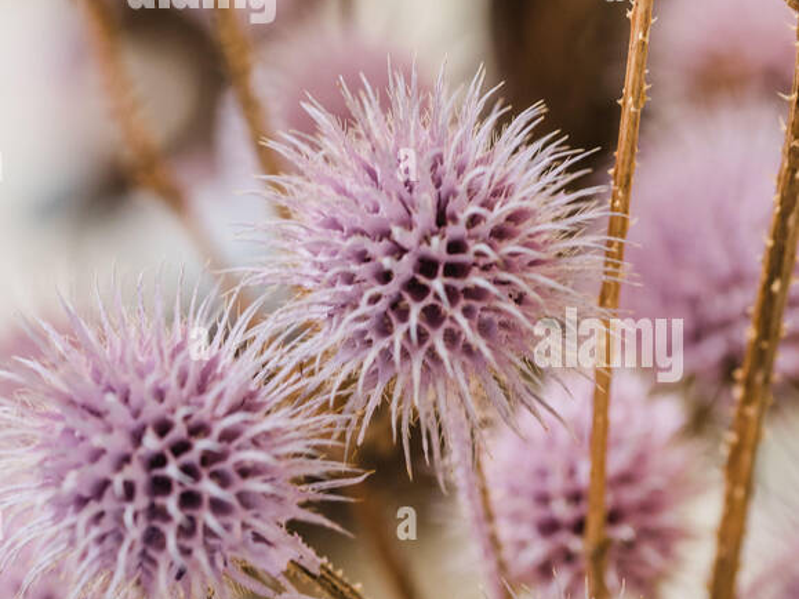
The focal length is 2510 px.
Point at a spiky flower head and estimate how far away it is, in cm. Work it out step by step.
Position in the image: (429, 251)
Opposite edges: (406, 450), (440, 82)
Size in pixels = √((440 − 406)² + (450 − 82)²) = 370 px
True size ≈ 3.2 cm
Depth = focal length × true size ÷ size in pixels = 2510 × 3.2 ÷ 370 = 21.7 cm
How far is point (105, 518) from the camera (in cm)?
21.9
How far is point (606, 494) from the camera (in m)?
0.26
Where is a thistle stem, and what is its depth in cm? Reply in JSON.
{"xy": [129, 104], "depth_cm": 29.7}
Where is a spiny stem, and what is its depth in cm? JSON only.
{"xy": [631, 130], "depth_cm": 22.6}
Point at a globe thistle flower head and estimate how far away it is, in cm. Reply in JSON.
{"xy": [158, 472], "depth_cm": 21.6}
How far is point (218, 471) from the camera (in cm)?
21.8
